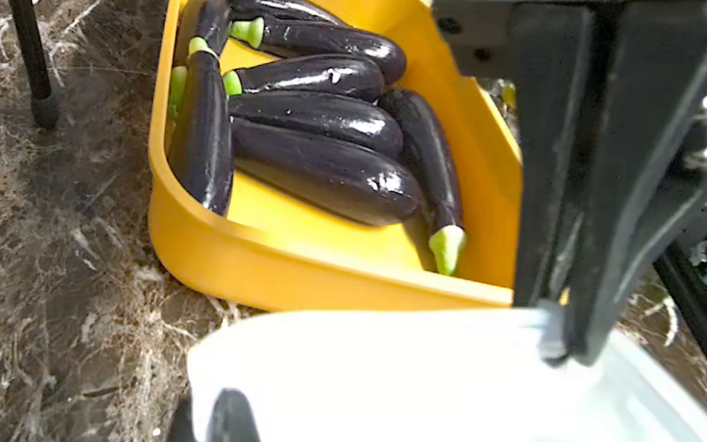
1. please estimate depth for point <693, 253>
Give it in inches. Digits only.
22.0
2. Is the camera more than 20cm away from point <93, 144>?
yes
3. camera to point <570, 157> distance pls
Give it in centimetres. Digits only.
16.6
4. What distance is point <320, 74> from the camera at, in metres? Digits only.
0.464
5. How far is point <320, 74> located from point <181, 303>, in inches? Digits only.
8.5
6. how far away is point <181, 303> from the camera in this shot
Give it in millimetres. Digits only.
325
